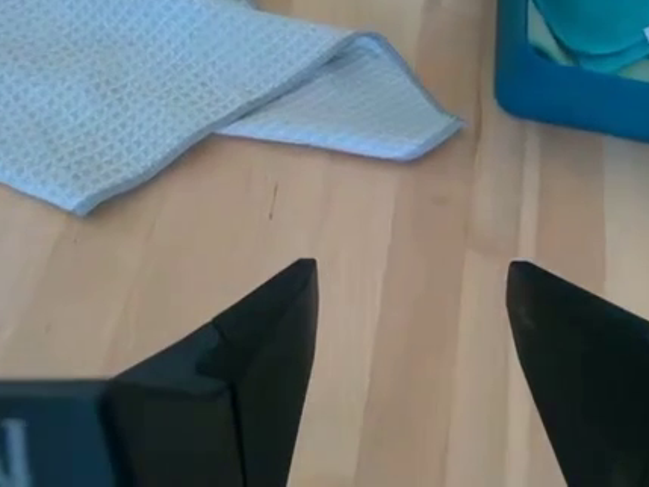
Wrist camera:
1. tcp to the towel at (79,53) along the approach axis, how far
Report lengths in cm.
~22.9 cm
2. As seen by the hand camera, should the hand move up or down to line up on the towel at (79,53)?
up
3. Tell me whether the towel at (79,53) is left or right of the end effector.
left
